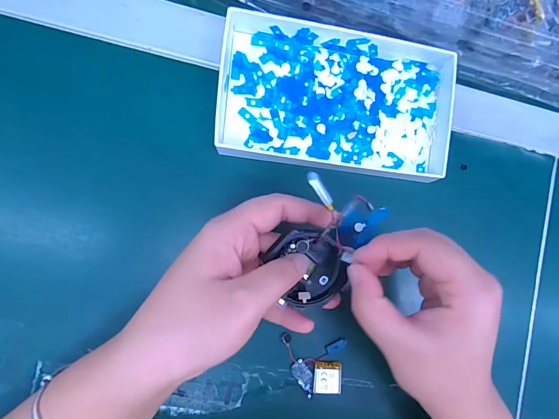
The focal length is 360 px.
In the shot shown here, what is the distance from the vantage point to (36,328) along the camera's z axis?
26.4 cm

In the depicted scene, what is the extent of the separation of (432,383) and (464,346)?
0.030 m

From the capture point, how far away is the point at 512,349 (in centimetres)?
28.8

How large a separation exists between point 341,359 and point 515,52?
27.9 centimetres

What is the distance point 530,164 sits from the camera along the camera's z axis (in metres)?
0.299

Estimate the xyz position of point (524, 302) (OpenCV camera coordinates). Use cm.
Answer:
(22.0, 8.3, 29.1)

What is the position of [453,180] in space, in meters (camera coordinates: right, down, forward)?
(0.152, -0.024, 0.298)

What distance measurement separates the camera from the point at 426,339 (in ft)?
0.574

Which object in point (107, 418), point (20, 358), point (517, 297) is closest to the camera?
point (107, 418)

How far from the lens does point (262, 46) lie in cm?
29.2

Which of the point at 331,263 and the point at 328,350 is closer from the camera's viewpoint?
the point at 331,263

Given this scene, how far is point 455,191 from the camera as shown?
0.299m

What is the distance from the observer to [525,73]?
11.24 inches

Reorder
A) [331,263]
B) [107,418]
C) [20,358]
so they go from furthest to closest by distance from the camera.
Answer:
[20,358]
[331,263]
[107,418]

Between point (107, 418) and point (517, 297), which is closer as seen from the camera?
point (107, 418)

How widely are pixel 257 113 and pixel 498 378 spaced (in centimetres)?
30.8

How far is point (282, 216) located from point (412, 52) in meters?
0.185

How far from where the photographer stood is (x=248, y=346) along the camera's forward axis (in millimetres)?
268

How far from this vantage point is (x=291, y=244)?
0.712 ft

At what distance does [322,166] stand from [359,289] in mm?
126

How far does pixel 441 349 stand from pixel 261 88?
0.225 metres

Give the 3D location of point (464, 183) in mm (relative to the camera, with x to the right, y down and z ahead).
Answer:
(162, -22, 298)
